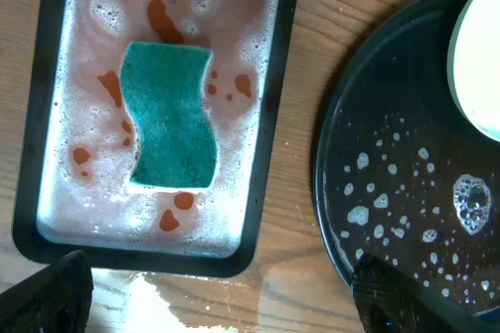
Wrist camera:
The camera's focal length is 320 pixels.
sideways move to the rectangular tray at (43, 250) (centimetres) ... 14 to the left
the sponge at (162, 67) distance along gripper axis (centimetres) ... 20
horizontal and vertical end effector correction for the sponge (centimetres) ... 5 to the left / 2 up
forward TCP travel left to the rectangular tray (centimetres) ... 12
